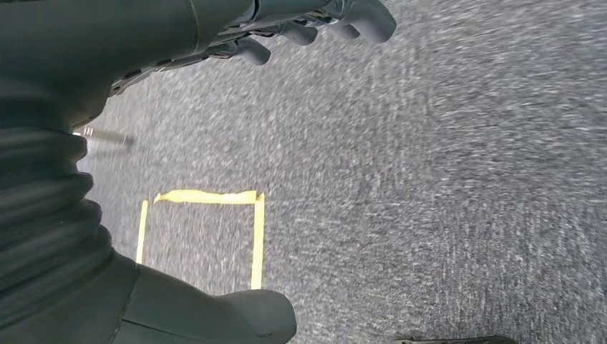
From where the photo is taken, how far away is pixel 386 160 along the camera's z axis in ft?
1.578

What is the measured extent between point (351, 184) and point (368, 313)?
0.196 meters

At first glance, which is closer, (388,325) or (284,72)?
(388,325)

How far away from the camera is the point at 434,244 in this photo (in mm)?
429

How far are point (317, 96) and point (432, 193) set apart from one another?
0.857ft

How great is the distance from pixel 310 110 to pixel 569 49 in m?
0.374

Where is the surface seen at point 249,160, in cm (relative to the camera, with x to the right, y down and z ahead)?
(-10.8, -1.9, 61.5)

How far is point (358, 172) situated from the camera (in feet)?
1.643

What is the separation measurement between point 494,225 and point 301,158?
1.026 feet

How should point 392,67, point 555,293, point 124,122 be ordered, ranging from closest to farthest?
point 555,293
point 392,67
point 124,122

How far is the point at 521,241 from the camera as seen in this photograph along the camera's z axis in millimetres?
382

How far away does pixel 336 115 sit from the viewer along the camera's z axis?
537mm

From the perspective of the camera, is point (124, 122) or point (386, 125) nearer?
point (386, 125)

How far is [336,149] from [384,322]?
0.903 feet

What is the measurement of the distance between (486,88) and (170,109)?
0.679 metres

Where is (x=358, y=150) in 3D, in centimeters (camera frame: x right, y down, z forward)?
(8.9, -3.2, 50.7)

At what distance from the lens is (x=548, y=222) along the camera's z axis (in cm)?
37.2

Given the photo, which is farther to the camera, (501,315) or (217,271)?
(217,271)

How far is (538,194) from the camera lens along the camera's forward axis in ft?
1.250

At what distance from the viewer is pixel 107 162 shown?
86.6 centimetres

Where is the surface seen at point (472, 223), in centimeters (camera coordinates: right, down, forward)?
(22.5, 7.3, 41.1)

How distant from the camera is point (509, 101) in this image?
0.412 metres

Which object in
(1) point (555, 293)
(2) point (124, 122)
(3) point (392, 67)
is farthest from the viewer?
(2) point (124, 122)
